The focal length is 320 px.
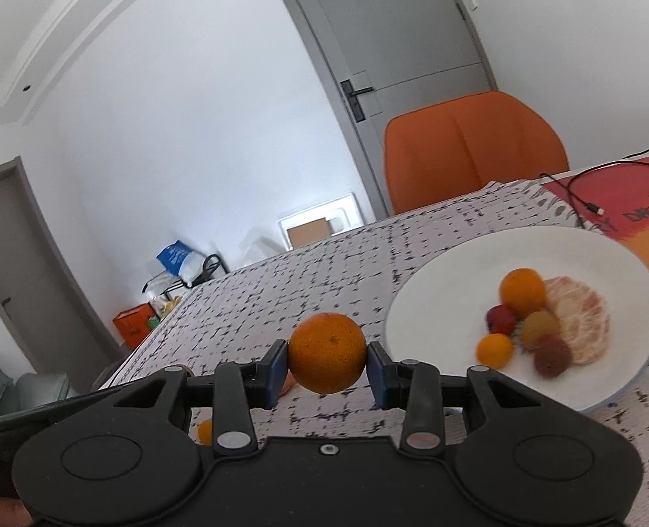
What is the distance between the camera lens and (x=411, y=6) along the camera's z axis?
3.978 feet

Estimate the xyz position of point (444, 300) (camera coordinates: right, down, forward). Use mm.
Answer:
(99, 30, 252)

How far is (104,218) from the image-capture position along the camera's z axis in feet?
6.54

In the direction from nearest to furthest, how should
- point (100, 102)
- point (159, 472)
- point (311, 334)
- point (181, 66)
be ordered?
point (159, 472), point (311, 334), point (181, 66), point (100, 102)

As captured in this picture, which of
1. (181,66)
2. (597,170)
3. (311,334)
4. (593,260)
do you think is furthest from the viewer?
(181,66)

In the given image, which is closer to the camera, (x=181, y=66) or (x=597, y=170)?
(x=597, y=170)

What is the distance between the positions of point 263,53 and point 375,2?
0.66 m

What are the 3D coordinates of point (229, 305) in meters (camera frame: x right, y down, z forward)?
(-0.144, 0.063, 0.473)

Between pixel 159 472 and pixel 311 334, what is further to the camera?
pixel 311 334

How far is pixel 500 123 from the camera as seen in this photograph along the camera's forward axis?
0.66 meters

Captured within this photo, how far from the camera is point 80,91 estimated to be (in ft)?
5.14

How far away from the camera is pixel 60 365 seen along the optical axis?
5.823 ft

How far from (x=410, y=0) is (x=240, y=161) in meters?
1.30

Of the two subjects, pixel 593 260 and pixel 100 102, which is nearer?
pixel 593 260

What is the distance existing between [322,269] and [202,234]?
1.72 m

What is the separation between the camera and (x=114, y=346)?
2.29 metres

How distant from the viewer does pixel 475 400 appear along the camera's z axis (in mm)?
72

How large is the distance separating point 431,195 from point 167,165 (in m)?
1.71

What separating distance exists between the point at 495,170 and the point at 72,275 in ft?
9.89

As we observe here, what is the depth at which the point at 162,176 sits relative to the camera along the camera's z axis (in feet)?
5.96

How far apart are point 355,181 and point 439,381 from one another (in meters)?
1.68

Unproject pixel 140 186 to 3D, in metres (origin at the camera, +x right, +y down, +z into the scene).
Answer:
(-1.233, -0.520, 1.858)

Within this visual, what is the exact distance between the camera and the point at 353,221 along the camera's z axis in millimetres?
1758
